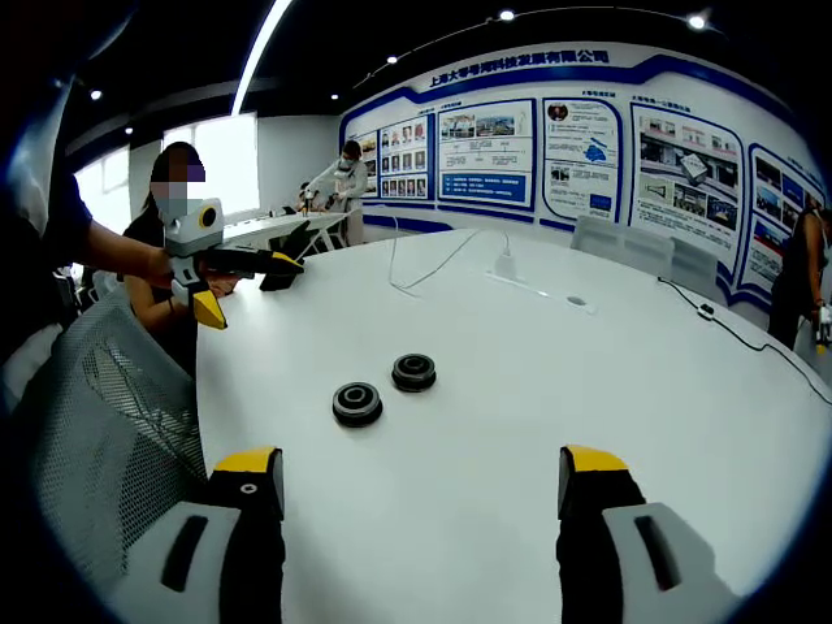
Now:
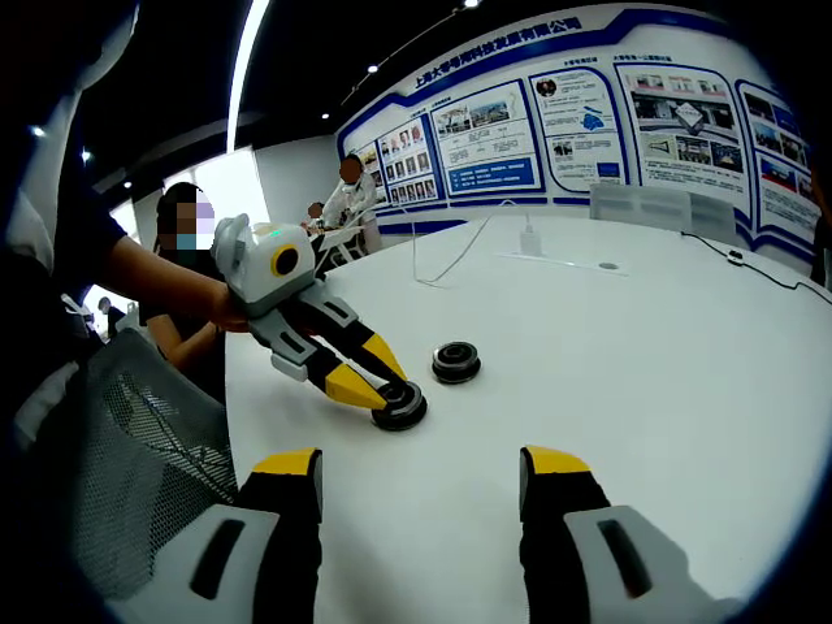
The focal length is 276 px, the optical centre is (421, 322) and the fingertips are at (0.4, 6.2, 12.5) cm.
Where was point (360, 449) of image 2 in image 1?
[320, 441]
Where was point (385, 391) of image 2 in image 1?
[346, 391]
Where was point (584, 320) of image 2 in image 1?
[541, 351]
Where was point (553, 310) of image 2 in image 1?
[513, 336]
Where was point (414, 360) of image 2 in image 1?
[375, 365]
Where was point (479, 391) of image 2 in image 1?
[432, 402]
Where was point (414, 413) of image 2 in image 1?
[371, 414]
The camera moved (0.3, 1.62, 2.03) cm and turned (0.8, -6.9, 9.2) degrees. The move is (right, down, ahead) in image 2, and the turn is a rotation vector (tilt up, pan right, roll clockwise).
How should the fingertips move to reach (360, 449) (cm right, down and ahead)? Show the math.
In image 1: (320, 441)
Lens distortion: too large to triangulate
Estimated depth ~ 18.9 cm
Right of the camera ~ -4.6 cm
Down from the camera ~ 9.5 cm
Offset = (right, down, depth) - fingertips = (-4.6, 9.5, 18.9) - (0.4, 6.2, 12.5) = (-5.0, 3.3, 6.4) cm
Would the fingertips close on that exact spot? no
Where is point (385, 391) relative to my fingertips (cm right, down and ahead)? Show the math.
In image 1: (346, 391)
Lens distortion: too large to triangulate
Estimated depth ~ 21.2 cm
Right of the camera ~ -2.8 cm
Down from the camera ~ 5.5 cm
Offset = (right, down, depth) - fingertips = (-2.8, 5.5, 21.2) - (0.4, 6.2, 12.5) = (-3.2, -0.7, 8.7) cm
Would the fingertips close on that exact spot? no
